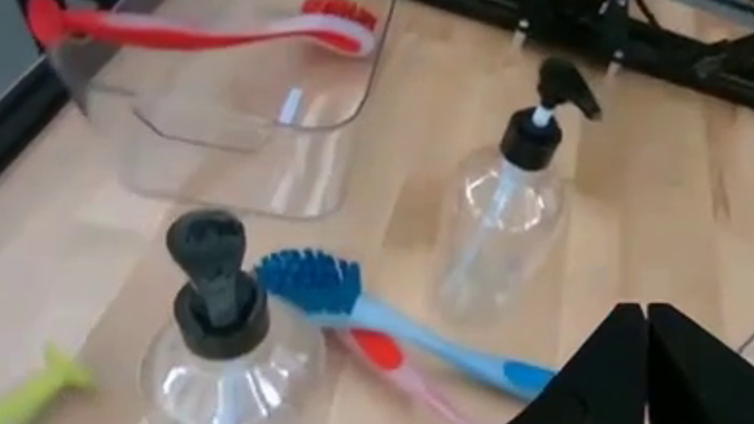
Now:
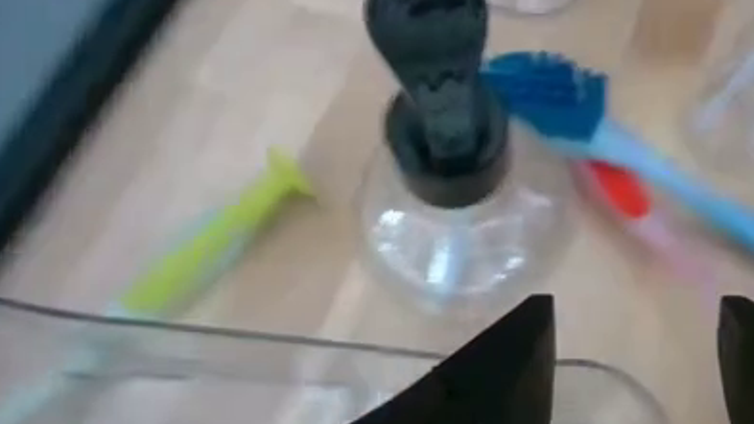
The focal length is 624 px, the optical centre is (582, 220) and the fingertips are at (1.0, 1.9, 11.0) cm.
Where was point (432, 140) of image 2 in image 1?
[211, 310]
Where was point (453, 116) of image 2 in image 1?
[224, 296]
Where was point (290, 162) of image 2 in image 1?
[68, 357]
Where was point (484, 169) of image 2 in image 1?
[253, 329]
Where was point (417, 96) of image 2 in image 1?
[200, 285]
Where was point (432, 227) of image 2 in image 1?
[210, 377]
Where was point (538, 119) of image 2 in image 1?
[301, 300]
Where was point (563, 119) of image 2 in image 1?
[325, 298]
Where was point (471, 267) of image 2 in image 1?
[242, 407]
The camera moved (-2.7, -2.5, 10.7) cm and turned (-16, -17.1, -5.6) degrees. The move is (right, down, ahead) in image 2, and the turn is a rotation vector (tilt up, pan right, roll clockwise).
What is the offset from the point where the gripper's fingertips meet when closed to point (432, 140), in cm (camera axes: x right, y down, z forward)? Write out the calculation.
In image 1: (211, 310)
Lens distortion: small, but the parallax is too slight for a reliable depth
Depth by eye ≈ 13.8 cm
Right of the camera = (x - centre x) · depth / focal length = (432 - 582) · 13.8 / 624 = -3.3 cm
Down from the camera = (y - centre y) · depth / focal length = (140 - 220) · 13.8 / 624 = -1.8 cm
Offset = (right, down, depth) - fingertips = (-3.3, -1.8, 13.8) - (1.0, 1.9, 11.0) = (-4.3, -3.7, 2.8) cm
Between the fingers? no
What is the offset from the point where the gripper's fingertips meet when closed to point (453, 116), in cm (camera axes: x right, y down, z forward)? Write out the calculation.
In image 1: (224, 296)
Lens distortion: small
Corrected for the turn = (224, 296) rotated by (16, 17.1, 5.6) degrees = (442, 97)
Shift in y = 97 - 116 = -19 px
Pixels from centre = 97 - 220 = -123 px
Depth = (focal length · move down - pixels from centre · move ahead) / shift = (624 · (-2.5) - (-123) · 10.7) / (-19) = (-1560 - (-1316.1)) / (-19) = -243.9 / (-19) = 12.8 cm
Right of the camera = (x - centre x) · depth / focal length = (453 - 582) · 12.8 / 624 = -2.6 cm
Down from the camera = (y - centre y) · depth / focal length = (116 - 220) · 12.8 / 624 = -2.1 cm
Offset = (right, down, depth) - fingertips = (-2.6, -2.1, 12.8) - (1.0, 1.9, 11.0) = (-3.6, -4.0, 1.8) cm
Between the fingers? no
